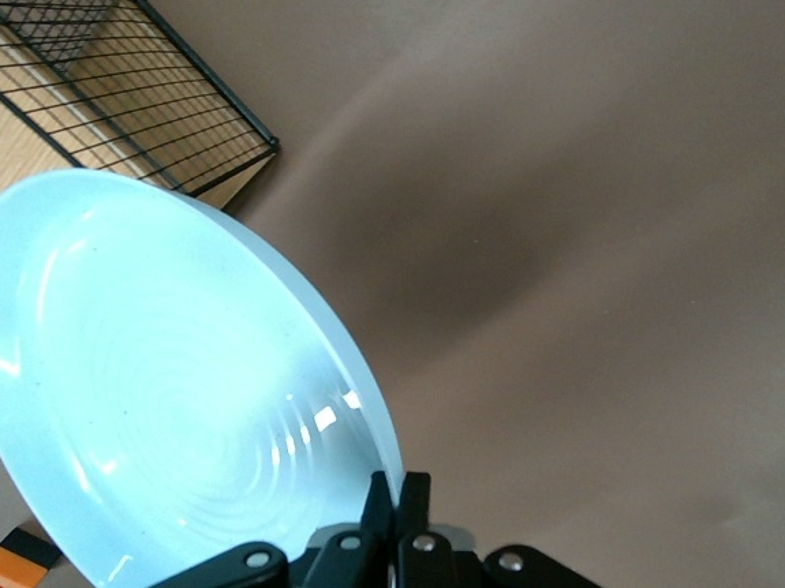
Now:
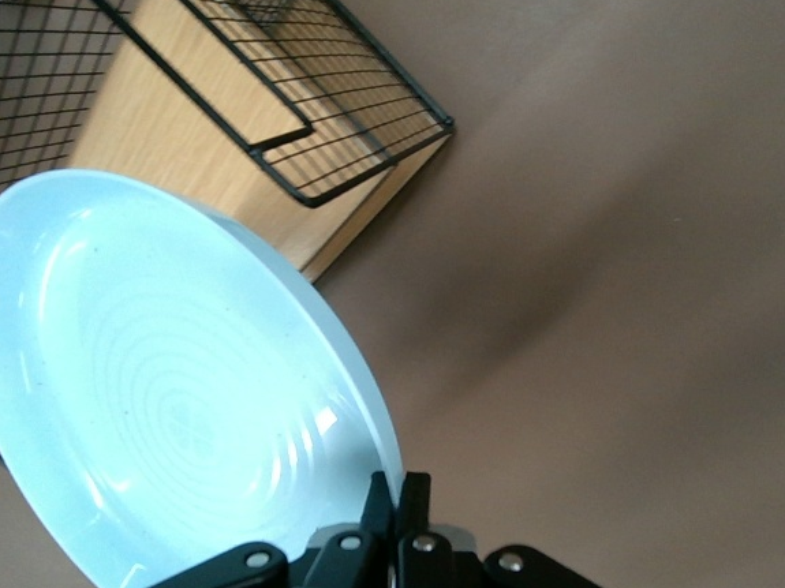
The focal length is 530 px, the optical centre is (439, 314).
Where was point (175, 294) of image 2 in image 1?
moved
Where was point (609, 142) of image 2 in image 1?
[417, 170]
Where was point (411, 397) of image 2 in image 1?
hidden
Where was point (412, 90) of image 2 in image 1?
[237, 111]
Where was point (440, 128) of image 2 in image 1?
[264, 149]
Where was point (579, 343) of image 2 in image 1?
[403, 341]
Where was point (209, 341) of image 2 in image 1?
moved
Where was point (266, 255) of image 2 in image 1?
moved
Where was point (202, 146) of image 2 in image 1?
[2, 171]
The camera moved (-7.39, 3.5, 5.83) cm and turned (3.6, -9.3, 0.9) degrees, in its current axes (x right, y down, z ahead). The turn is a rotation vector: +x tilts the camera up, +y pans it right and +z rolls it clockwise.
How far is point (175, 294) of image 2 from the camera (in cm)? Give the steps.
In image 1: it moved, so can't triangulate
Depth ≈ 16.2 cm
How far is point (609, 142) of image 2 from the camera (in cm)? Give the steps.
In image 1: (417, 170)
Lens distortion: small
Corrected for the turn = (417, 170) rotated by (-3.6, 9.3, -0.9) degrees = (501, 204)
Shift in x = 501 − 609 = -108 px
Pixels from centre = 501 − 439 = 62 px
Depth = (focal length × move right − pixels from centre × move ahead) ÷ shift = (530 × (-7.39) − 62 × 5.83) ÷ (-108) = (-3916.7 − 361.46) ÷ (-108) = -4278.16 ÷ (-108) = 39.6 cm
